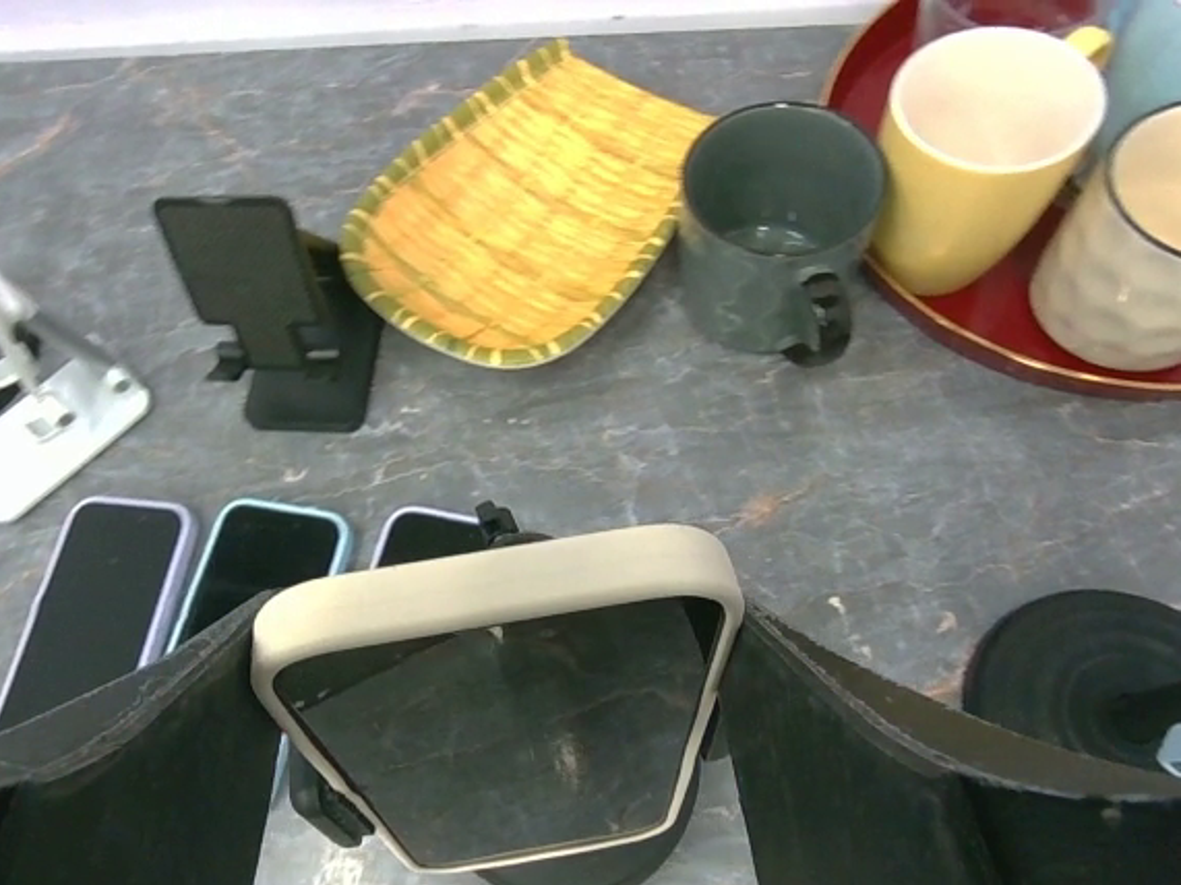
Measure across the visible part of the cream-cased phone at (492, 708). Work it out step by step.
Actual size: about 7.3 cm
Edges: (296, 742), (722, 669)
Apparent size = sqrt((722 - 296)^2 + (742 - 669)^2) = 432 px
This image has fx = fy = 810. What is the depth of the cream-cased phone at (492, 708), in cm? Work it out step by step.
Distance from the camera = focal length * actual size / apparent size = 810 * 7.3 / 432 = 13.7 cm
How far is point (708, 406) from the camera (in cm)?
41.8
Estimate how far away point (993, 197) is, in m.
0.34
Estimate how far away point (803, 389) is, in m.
0.41
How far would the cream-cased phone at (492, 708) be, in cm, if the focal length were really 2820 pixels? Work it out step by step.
Distance from the camera = focal length * actual size / apparent size = 2820 * 7.3 / 432 = 47.7 cm
